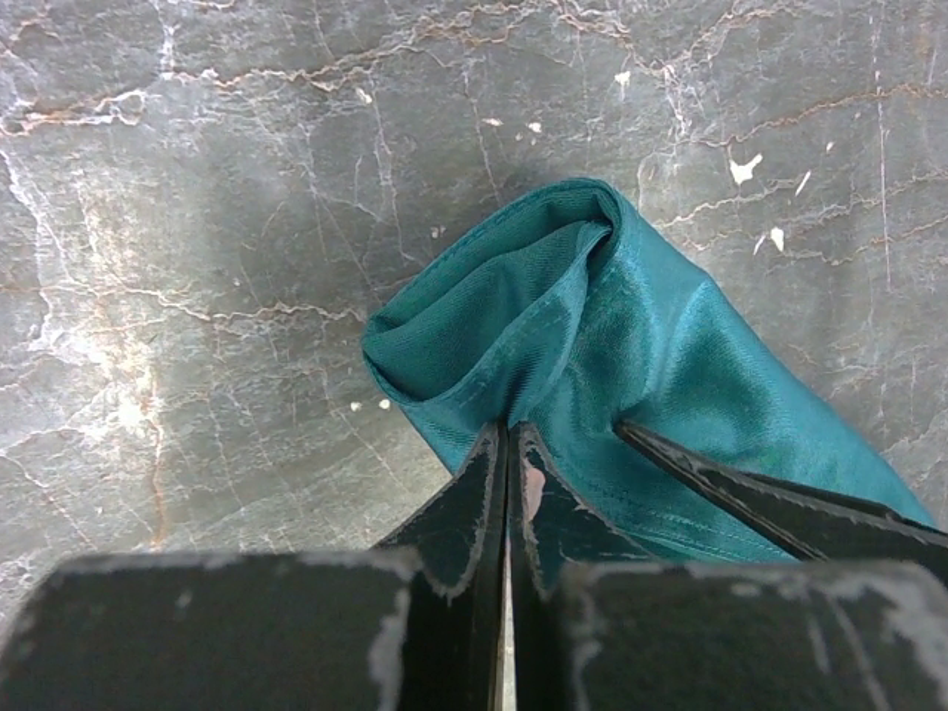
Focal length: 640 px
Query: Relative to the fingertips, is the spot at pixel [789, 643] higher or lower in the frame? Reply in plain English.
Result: In the frame, the spot at pixel [789, 643] appears lower than the fingertips.
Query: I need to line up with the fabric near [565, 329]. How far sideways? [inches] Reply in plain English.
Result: The off-center distance of the fabric near [565, 329] from the gripper centerline is 0.5 inches right.
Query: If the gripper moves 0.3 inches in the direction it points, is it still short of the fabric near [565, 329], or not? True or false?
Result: True
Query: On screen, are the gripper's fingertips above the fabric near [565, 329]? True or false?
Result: False.
